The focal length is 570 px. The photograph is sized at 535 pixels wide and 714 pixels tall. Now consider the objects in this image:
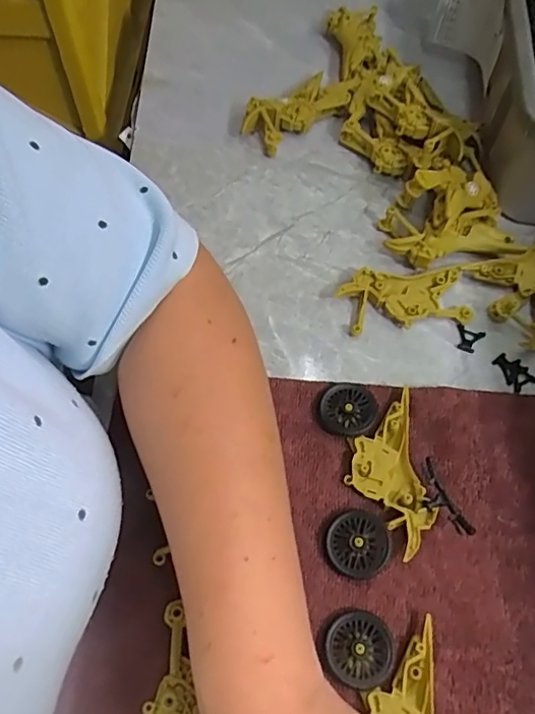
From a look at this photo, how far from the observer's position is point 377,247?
1.471ft

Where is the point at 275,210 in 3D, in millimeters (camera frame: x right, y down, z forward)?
(6, -123, 474)

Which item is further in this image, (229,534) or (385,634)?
(385,634)

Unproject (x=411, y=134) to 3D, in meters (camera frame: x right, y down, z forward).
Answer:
(0.120, -0.186, 0.473)

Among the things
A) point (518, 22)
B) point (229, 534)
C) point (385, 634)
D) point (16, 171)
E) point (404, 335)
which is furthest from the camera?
point (518, 22)

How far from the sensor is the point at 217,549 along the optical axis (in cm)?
25.1

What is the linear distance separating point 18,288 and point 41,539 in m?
0.10

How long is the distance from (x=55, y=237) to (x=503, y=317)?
0.32 meters

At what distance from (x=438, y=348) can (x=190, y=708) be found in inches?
10.88

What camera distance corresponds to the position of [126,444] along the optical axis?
31.9cm

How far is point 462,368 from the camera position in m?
0.41

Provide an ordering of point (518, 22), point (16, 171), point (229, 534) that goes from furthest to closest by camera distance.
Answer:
point (518, 22) → point (229, 534) → point (16, 171)

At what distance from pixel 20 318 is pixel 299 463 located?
0.627 ft

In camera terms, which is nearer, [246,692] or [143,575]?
[246,692]

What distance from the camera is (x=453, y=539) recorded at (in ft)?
1.12

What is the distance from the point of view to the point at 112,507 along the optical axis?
28.0cm

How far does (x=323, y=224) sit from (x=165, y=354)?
236 millimetres

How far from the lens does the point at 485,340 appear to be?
41.4 cm

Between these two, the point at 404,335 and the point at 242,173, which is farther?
the point at 242,173

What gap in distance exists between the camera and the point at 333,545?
331 mm

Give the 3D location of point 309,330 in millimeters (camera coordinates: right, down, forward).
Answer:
(31, -20, 418)

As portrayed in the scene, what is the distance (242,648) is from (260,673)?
12 mm

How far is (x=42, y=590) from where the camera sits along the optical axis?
23.2cm
